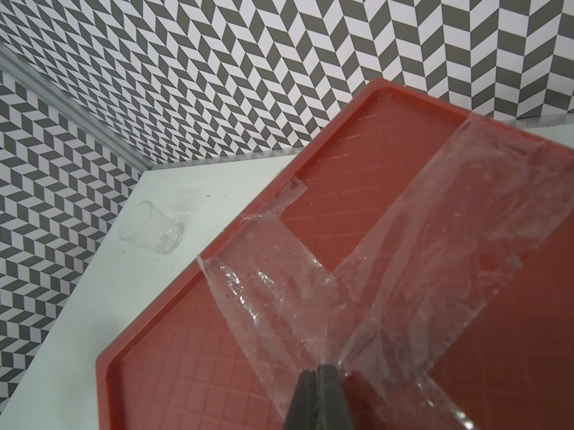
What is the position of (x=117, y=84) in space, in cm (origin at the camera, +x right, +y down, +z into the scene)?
(-35.0, -25.0, 58.6)

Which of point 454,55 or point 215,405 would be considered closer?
point 215,405

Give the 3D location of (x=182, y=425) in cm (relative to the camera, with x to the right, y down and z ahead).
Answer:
(-4.6, 8.7, 12.9)

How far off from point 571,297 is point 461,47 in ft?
1.063

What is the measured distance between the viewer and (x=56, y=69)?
1.984ft

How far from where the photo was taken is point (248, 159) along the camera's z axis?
2.103 ft

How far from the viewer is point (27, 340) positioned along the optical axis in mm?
669

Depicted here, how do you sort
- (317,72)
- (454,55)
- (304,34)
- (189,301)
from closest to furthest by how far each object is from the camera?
(189,301), (454,55), (304,34), (317,72)

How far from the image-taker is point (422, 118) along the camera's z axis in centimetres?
14.9

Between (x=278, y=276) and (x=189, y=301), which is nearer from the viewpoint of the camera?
(x=278, y=276)

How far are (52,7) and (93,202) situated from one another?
441 mm

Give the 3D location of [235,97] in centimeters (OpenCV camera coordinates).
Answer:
(-9.2, -19.5, 51.3)

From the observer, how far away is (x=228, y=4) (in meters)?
0.370

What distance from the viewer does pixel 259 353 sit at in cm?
12.1

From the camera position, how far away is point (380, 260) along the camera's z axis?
12.1 centimetres

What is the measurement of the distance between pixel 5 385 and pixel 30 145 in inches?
19.80

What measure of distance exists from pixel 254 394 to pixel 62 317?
772mm

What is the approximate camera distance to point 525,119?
0.372 meters

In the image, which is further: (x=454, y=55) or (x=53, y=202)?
(x=53, y=202)

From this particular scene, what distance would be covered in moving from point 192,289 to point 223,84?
0.418 m

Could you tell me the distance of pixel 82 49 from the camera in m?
0.527

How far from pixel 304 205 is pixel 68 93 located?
78.7 cm

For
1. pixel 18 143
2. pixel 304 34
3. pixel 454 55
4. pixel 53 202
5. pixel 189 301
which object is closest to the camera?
pixel 189 301
